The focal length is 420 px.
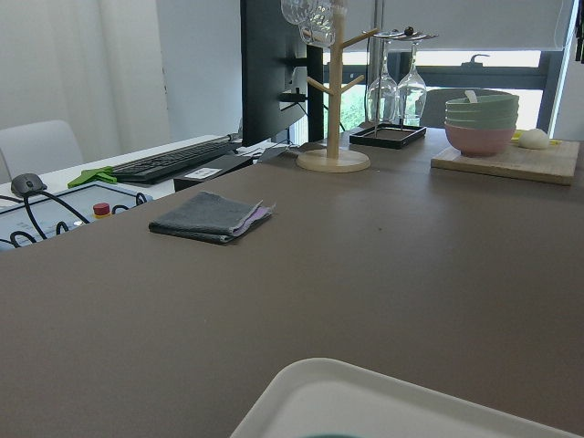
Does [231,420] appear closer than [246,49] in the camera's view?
Yes

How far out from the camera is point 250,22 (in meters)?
0.771

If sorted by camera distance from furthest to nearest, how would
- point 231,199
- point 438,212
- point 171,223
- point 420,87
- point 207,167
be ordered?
1. point 420,87
2. point 207,167
3. point 231,199
4. point 438,212
5. point 171,223

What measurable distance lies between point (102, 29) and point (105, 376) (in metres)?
2.356

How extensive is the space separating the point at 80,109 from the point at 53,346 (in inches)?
94.83

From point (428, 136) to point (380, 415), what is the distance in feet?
3.117

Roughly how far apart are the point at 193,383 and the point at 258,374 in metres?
0.045

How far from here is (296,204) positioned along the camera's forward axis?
630mm

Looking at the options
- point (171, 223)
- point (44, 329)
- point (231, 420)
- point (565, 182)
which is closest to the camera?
point (231, 420)

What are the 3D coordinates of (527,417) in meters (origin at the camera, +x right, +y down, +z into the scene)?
(0.146, 0.122, 0.263)

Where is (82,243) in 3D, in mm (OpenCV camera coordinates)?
(-254, 26, 513)

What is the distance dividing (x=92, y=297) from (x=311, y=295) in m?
0.206

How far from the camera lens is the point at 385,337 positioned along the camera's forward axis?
0.339 m

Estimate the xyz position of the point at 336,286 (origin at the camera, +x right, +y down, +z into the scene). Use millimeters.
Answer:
(43, 63, 413)

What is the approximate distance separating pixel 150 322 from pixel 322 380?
16.0 cm

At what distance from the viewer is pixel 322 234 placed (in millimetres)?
532

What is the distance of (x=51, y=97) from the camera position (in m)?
2.359

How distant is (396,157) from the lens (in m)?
0.897

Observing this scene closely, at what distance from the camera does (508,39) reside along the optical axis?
192.6 cm

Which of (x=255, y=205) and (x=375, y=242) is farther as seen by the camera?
(x=255, y=205)

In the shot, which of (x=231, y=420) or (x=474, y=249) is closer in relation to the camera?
(x=231, y=420)

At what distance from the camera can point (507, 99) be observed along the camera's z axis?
75.9 centimetres

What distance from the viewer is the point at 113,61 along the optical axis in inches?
87.80
